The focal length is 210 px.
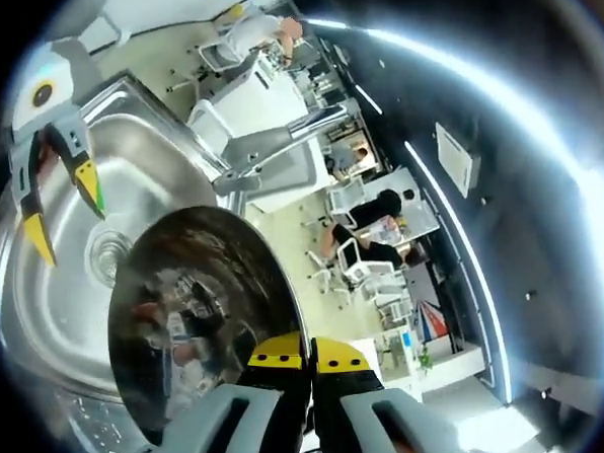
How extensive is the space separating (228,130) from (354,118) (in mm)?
4803

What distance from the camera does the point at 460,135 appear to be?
6.971 feet

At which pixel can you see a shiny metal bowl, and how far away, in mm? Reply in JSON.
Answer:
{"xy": [198, 320], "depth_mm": 161}

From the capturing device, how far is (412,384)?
223.7 cm

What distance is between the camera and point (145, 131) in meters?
0.32

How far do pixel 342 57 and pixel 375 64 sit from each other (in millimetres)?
1578

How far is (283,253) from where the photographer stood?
7.490ft

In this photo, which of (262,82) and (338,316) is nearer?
(262,82)

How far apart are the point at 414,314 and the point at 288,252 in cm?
383.0

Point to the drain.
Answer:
(111, 256)

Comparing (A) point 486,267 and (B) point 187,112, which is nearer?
(B) point 187,112

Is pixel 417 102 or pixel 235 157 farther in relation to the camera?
pixel 417 102

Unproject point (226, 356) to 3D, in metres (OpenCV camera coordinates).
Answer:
(-0.065, 0.108, 0.148)

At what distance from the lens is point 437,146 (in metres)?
2.92

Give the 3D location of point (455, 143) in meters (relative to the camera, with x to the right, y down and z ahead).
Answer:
(2.055, -1.149, 2.198)

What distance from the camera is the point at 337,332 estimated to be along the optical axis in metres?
2.60

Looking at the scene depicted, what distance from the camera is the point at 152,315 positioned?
0.493 ft

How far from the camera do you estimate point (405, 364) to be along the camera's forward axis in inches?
106.53

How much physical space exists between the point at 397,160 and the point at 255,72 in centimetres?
424.0

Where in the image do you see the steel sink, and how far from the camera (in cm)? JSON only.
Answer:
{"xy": [142, 178], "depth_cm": 37.4}
